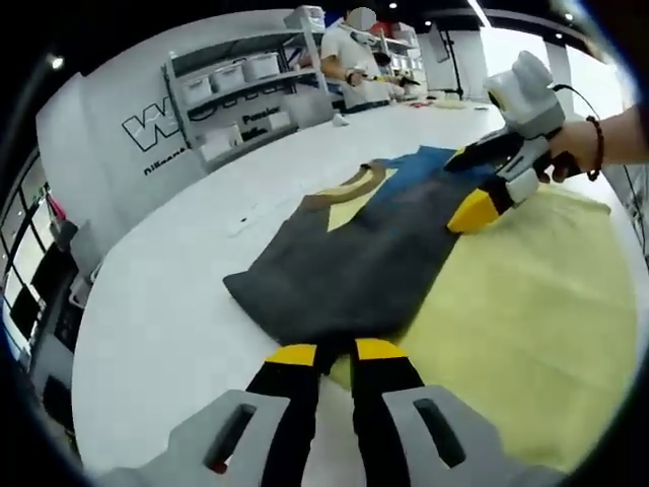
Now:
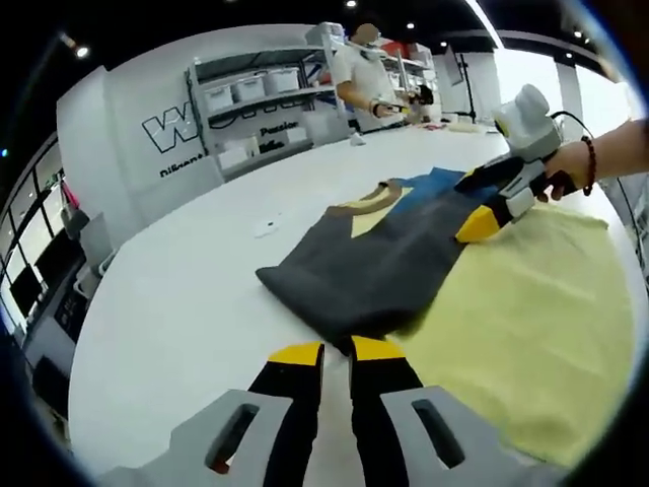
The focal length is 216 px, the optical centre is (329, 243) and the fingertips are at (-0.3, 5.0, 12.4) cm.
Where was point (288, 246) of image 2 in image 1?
[259, 246]
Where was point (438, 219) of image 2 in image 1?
[427, 205]
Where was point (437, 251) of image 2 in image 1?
[427, 244]
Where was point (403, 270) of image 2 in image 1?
[386, 271]
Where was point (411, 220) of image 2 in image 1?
[396, 207]
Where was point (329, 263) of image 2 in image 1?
[303, 264]
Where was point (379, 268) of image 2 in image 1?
[359, 269]
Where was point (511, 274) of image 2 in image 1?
[510, 270]
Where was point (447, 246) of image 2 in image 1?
[438, 237]
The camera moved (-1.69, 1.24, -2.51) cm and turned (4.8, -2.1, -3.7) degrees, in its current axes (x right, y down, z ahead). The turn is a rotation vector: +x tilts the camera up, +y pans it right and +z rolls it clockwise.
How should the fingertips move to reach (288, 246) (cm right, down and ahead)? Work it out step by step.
Match in image 1: (259, 246)
Lens distortion: too large to triangulate
Depth: about 26.2 cm
Right of the camera = (x - centre x) * depth / focal length = (288 - 329) * 26.2 / 216 = -5.0 cm
Down from the camera = (y - centre y) * depth / focal length = (246 - 243) * 26.2 / 216 = 0.4 cm
From the fingertips = (right, down, depth) - fingertips = (-5.0, 0.4, 26.2) - (-0.3, 5.0, 12.4) = (-4.7, -4.6, 13.8) cm
Between the fingers? no
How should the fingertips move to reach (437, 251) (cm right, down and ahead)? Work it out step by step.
Match in image 1: (427, 244)
Lens distortion: small
Without the rotation = (427, 244) rotated by (-4.8, 2.1, 3.7) degrees = (436, 269)
Disparity in y = 269 - 251 = 18 px
Pixels from centre = 269 - 243 = 26 px
Depth = (focal length * move down - pixels from centre * move ahead) / disparity = (216 * 1.24 - 26 * (-2.51)) / 18 = (267.84 - (-65.26)) / 18 = 333.1 / 18 = 18.5 cm
Right of the camera: about 10.2 cm
Down from the camera: about 0.7 cm
From the fingertips = (right, down, depth) - fingertips = (10.2, 0.7, 18.5) - (-0.3, 5.0, 12.4) = (10.5, -4.3, 6.1) cm
Between the fingers? no
